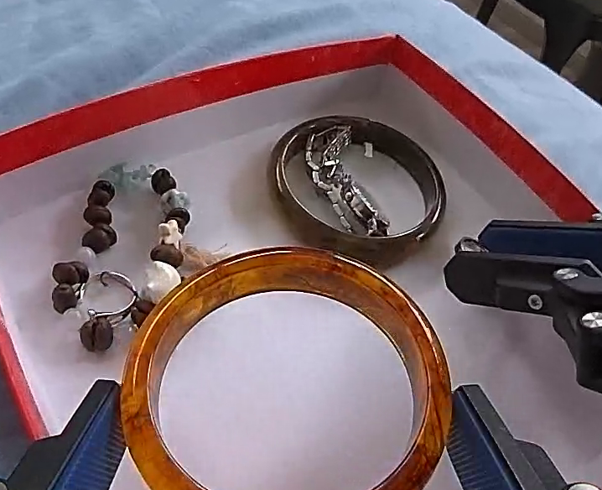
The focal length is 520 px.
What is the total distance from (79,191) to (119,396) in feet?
0.349

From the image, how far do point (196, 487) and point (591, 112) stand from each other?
35.1cm

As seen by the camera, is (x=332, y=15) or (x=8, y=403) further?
(x=332, y=15)

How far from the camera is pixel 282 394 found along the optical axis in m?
0.155

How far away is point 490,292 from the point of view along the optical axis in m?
0.160

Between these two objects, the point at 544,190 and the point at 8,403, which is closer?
the point at 8,403

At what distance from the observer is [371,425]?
6.06 inches

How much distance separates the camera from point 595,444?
6.30 inches

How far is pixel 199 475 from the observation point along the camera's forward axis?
13.3 cm

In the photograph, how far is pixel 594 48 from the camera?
43.72 inches

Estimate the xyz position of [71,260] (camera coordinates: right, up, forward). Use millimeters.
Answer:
(-79, -5, 166)

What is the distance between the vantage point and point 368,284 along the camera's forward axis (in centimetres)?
12.8

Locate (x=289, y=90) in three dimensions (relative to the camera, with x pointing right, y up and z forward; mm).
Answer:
(-5, 68, 219)

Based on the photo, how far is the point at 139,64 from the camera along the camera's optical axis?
0.238 m

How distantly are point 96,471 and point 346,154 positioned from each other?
16.8cm

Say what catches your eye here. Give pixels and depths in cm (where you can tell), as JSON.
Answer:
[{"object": "amber bangle", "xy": [287, 402]}, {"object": "red box", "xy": [142, 98], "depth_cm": 17.9}]

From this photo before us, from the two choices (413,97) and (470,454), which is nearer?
(470,454)

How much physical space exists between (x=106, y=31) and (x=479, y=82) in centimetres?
22.0
